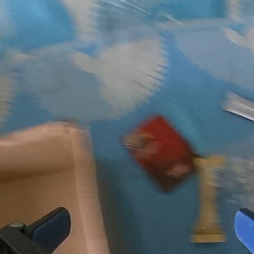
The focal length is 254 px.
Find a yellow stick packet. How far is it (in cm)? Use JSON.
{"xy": [208, 197], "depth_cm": 33.9}
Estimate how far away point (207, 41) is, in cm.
45.0
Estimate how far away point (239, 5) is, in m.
0.438
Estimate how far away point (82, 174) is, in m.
0.234
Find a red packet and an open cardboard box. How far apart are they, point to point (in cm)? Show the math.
Red packet: at (161, 151), depth: about 37.4 cm
Open cardboard box: at (4, 180), depth: about 32.1 cm
Difference in the image plane: about 23.1 cm
Depth difference = 37.4 - 32.1 = 5.3 cm
Straight-line distance = sqrt(difference in the image plane^2 + depth difference^2) = sqrt(23.1^2 + 5.3^2) = 23.7 cm
